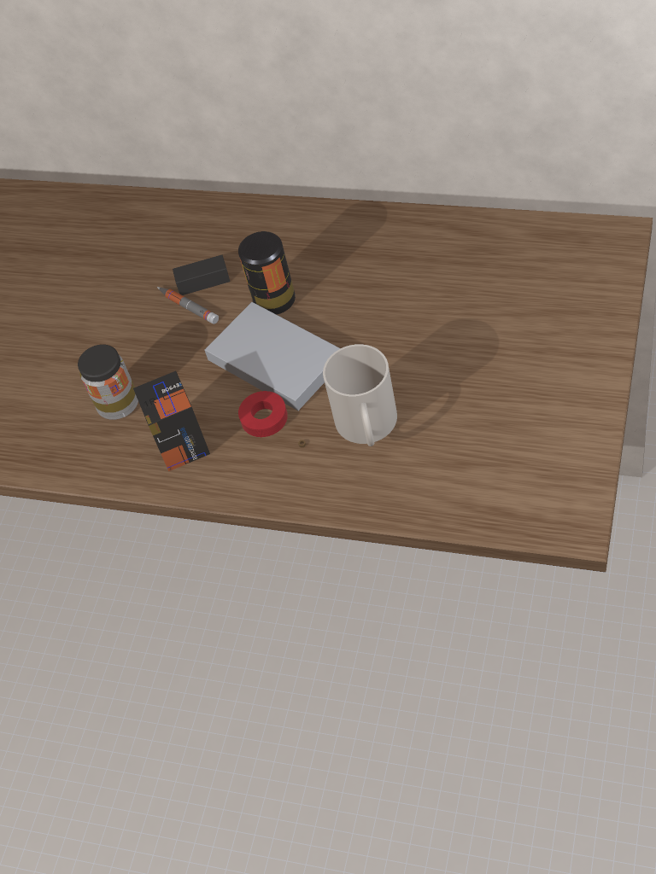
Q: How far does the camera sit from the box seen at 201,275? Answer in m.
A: approximately 2.06 m
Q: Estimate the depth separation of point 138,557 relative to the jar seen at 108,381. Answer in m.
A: approximately 0.90 m
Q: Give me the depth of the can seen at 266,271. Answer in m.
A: approximately 1.95 m
